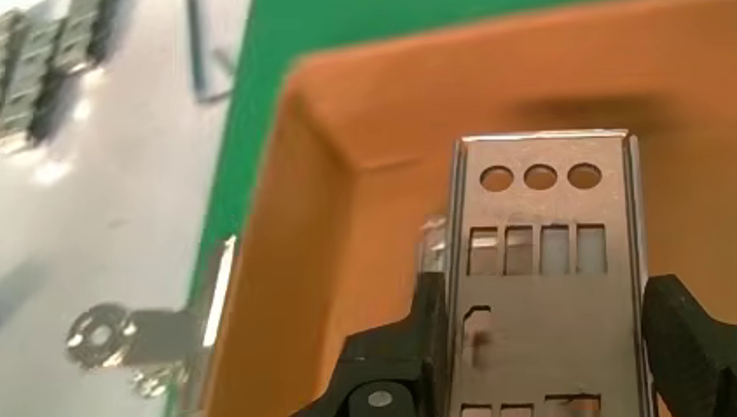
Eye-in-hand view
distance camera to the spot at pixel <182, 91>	55.1 centimetres
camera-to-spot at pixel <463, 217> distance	18.6 centimetres
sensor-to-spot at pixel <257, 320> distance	22.5 centimetres
